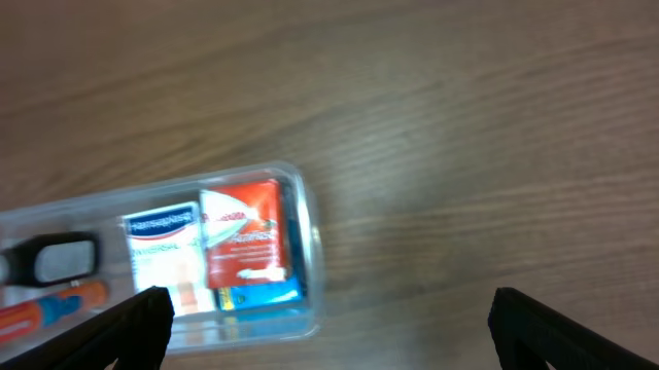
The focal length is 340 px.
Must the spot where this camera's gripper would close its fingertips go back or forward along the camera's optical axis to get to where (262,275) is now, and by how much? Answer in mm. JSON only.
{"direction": "forward", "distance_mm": 182}

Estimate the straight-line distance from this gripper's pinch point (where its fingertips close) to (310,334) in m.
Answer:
0.269

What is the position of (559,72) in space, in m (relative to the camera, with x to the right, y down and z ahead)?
(0.223, -0.106, 0.316)

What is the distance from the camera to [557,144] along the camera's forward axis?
0.313 meters

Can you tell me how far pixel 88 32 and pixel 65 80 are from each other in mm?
66

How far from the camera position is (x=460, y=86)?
1.083ft

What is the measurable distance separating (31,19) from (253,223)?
418mm

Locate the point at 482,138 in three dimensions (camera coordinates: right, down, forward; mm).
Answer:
(152, -44, 324)

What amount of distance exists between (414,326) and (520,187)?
0.168 metres

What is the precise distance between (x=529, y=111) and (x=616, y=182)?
0.325 ft

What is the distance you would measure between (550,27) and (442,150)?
0.157 meters

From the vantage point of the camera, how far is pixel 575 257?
0.999 ft

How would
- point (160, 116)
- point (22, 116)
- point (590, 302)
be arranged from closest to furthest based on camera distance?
1. point (590, 302)
2. point (160, 116)
3. point (22, 116)

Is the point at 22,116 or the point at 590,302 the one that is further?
the point at 22,116

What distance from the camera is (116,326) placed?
2.86 inches

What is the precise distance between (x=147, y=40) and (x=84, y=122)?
4.92 inches

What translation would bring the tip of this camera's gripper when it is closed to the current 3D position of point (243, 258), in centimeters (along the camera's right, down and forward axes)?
(-7.0, 2.8, 18.7)

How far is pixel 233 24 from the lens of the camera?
375 millimetres

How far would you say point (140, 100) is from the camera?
1.272 feet

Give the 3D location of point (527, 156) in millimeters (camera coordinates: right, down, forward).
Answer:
(192, -26, 316)

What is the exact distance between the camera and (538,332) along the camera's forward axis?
73mm

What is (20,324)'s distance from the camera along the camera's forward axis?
288mm

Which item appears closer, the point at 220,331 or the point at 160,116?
the point at 220,331

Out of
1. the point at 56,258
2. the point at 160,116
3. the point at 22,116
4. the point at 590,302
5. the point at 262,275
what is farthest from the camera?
the point at 22,116

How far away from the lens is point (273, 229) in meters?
0.281

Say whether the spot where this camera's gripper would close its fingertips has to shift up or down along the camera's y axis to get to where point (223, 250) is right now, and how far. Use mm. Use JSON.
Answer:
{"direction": "down", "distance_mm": 22}

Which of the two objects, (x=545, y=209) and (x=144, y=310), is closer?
(x=144, y=310)
